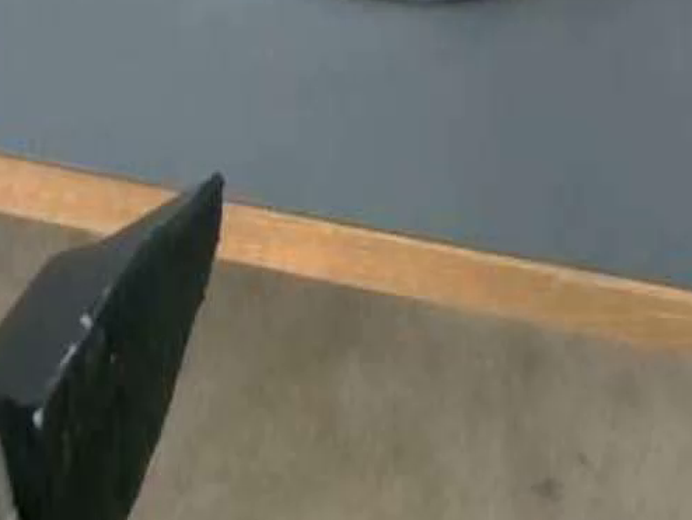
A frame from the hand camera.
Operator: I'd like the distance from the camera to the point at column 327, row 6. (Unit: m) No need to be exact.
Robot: 0.27 m or so.
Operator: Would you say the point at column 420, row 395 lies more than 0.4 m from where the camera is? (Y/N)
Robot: Y
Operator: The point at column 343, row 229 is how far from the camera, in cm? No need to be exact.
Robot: Maybe 22 cm.
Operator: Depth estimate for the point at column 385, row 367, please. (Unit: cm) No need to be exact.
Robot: 105 cm, roughly.
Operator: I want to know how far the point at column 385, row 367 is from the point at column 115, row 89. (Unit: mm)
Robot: Best guess: 847 mm.
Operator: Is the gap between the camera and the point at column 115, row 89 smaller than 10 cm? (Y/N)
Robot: N
